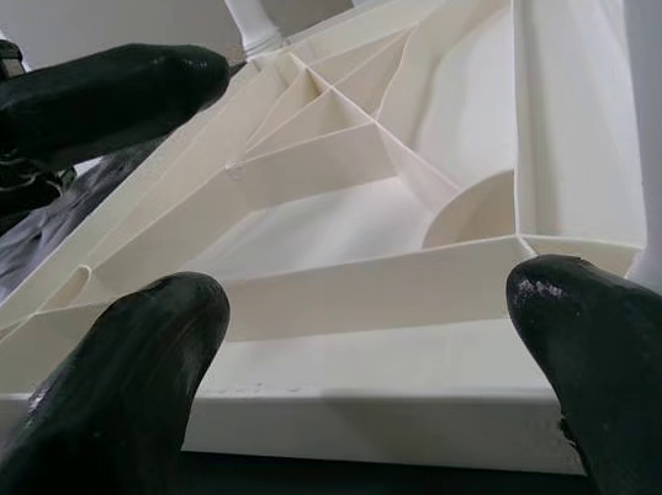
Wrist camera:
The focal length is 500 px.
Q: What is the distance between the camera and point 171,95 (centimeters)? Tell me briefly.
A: From where the picture was taken, point 171,95 is about 15.1 centimeters away.
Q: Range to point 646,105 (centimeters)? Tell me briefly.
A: In this image, the depth of point 646,105 is roughly 7.3 centimeters.
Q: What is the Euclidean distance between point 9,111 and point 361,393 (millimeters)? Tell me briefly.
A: From point 9,111 to point 361,393 it is 128 millimeters.
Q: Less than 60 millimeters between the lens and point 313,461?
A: nope
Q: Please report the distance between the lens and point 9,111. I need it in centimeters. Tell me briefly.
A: In camera coordinates, point 9,111 has a depth of 14.2 centimeters.
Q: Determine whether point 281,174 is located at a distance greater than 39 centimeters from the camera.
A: nope
